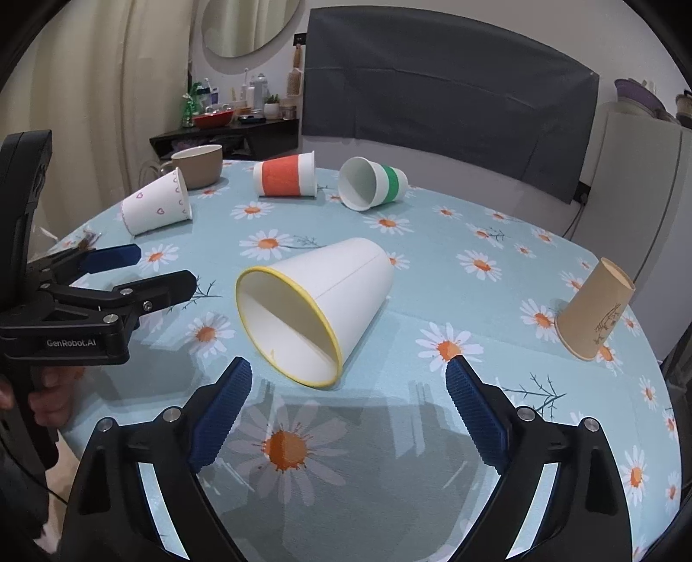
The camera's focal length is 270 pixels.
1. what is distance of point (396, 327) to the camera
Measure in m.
0.199
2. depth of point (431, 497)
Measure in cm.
10.3
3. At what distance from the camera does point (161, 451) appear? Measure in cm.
4.9
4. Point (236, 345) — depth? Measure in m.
0.171
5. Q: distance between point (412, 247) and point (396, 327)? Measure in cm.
12.8
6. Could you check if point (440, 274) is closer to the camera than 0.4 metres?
yes
